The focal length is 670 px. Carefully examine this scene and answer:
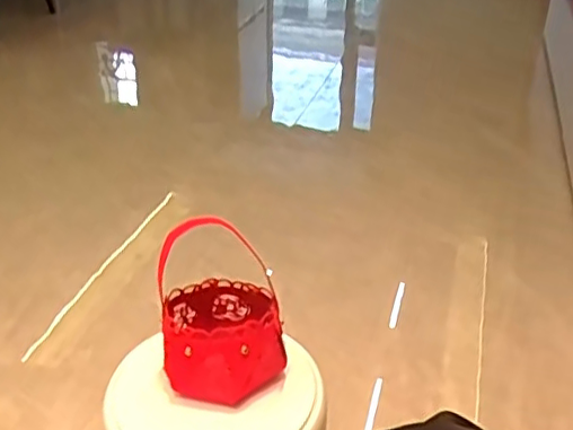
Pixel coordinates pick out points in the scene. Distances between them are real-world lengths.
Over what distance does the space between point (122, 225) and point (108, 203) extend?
0.058 metres

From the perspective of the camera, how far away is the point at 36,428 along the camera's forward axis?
1.008 metres

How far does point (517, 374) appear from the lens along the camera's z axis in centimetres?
111.5

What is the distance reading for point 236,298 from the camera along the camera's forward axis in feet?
2.336

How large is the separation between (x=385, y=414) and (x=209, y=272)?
46.3 cm

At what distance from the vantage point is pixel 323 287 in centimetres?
126.6

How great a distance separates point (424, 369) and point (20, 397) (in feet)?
2.160

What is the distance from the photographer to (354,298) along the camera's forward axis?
4.298 feet

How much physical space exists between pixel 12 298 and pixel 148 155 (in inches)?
20.99

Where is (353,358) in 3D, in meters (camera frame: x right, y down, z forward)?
(0.115, 0.246, 1.146)

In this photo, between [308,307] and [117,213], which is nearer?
[308,307]

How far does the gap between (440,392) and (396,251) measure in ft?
1.272

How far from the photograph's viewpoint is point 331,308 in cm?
123.6

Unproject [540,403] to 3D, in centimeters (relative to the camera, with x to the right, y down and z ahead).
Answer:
(40.0, 29.6, 104.3)

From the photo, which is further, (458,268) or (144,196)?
(144,196)

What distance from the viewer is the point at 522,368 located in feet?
3.711

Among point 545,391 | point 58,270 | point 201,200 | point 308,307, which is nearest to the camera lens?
point 545,391

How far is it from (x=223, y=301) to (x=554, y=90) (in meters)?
1.313

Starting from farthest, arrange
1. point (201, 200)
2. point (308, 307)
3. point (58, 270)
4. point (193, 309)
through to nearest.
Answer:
point (201, 200), point (58, 270), point (308, 307), point (193, 309)

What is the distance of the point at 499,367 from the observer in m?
1.132

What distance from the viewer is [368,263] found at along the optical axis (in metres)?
1.352

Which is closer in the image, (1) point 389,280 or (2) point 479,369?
(2) point 479,369

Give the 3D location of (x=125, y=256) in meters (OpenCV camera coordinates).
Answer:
(-0.339, 0.088, 1.411)
